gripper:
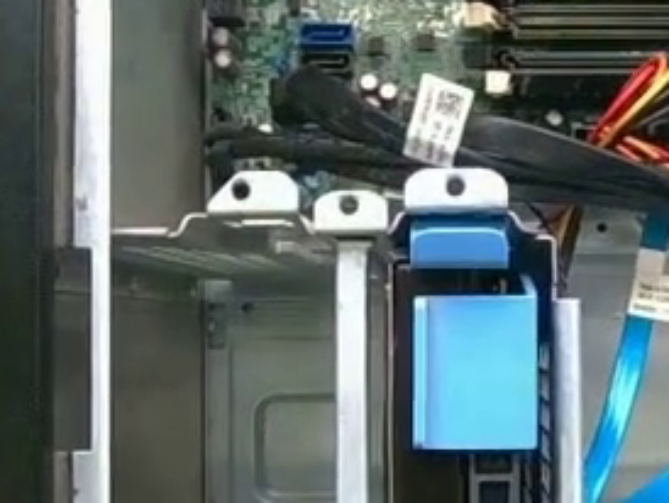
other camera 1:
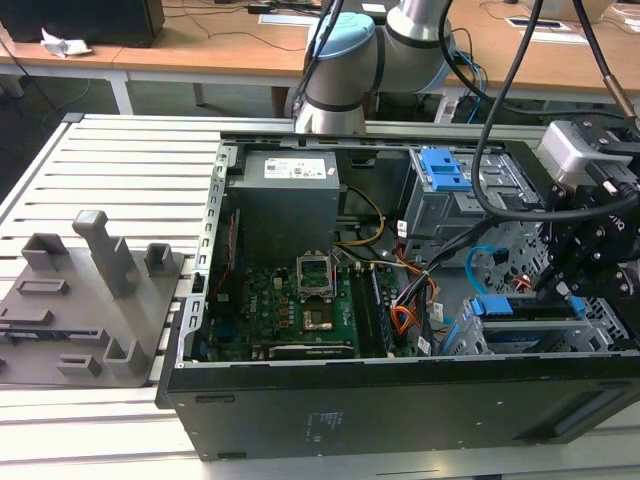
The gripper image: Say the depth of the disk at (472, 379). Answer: Approximately 6.3 inches
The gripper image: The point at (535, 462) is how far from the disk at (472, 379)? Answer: Approximately 0.8 inches
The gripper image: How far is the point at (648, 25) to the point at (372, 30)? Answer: Approximately 3.4 inches
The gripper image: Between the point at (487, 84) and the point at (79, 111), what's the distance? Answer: Approximately 6.0 inches
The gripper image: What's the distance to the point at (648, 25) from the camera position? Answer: Approximately 11.5 inches
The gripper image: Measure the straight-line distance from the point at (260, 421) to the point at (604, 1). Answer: Approximately 6.8 inches
